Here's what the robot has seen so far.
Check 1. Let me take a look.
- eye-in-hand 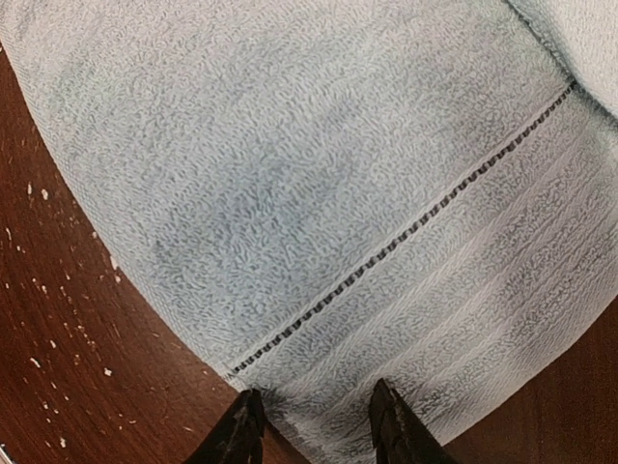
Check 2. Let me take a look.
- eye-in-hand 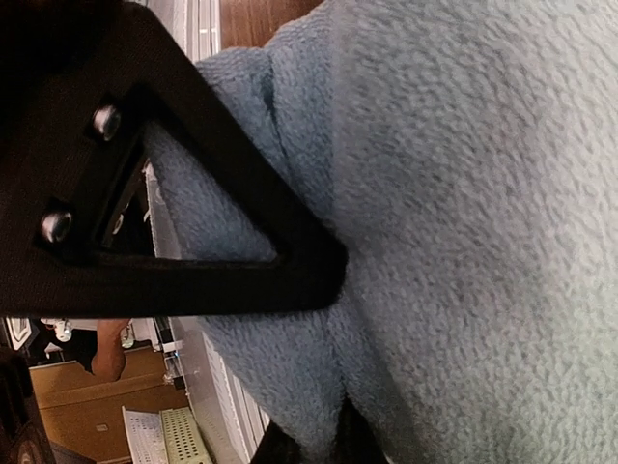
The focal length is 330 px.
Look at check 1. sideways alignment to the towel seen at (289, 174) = left: 0.008m
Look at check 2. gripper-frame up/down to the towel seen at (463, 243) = up: 0.065m
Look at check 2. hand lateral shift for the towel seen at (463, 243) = right: 0.023m
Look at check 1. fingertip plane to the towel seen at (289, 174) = 0.021m
